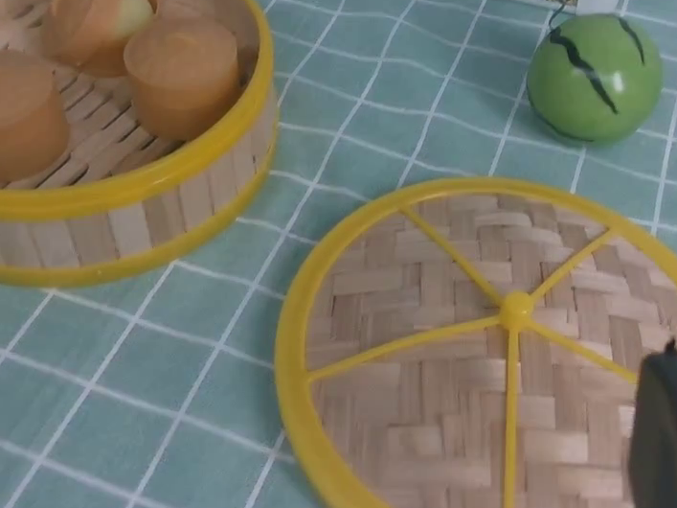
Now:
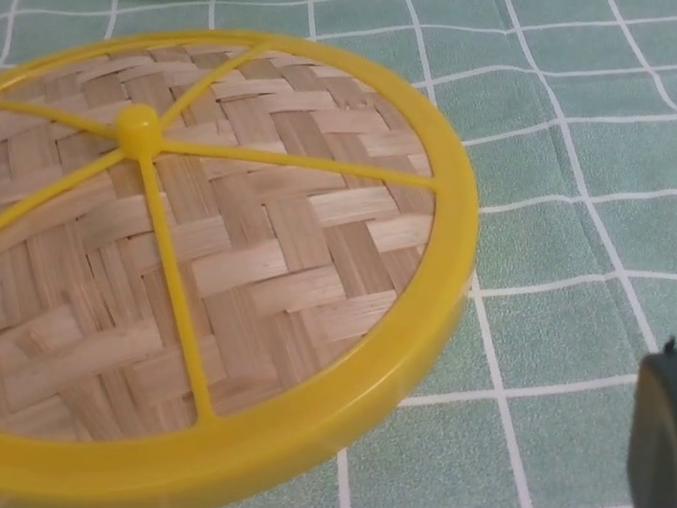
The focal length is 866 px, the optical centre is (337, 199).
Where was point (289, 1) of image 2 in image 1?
[644, 173]
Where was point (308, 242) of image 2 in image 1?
[609, 444]
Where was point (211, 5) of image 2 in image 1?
[580, 158]
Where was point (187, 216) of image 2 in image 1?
[530, 389]
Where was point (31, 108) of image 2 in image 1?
[439, 241]
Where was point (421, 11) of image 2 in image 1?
out of view
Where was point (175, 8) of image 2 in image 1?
[553, 149]
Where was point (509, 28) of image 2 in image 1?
out of view
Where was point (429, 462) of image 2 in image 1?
out of view
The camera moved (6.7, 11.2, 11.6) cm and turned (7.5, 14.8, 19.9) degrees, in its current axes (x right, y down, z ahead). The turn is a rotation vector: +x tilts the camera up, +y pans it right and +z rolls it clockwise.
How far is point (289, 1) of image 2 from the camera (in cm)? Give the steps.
Same point in image 1: (644, 173)
Lens distortion: small
Corrected for the turn = (644, 173) rotated by (-7.5, -14.8, -19.9) degrees = (406, 223)
Parallax in y = 223 - 1 = 222 px
Pixels from centre = 223 - 199 = 24 px
Depth = (focal length · move down - pixels from centre · move ahead) / parallax = (866 · 11.2 - 24 · 11.6) / 222 = (9699.2 - 278.4) / 222 = 9420.8 / 222 = 42.4 cm
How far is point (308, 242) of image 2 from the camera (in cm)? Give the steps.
Same point in image 1: (609, 444)
Lens distortion: small
Corrected for the turn = (609, 444) rotated by (-7.5, -14.8, -19.9) degrees = (471, 482)
Parallax in y = 482 - 242 = 240 px
Pixels from centre = 482 - 199 = 283 px
Depth = (focal length · move down - pixels from centre · move ahead) / parallax = (866 · 11.2 - 283 · 11.6) / 240 = (9699.2 - 3282.8) / 240 = 6416.4 / 240 = 26.7 cm
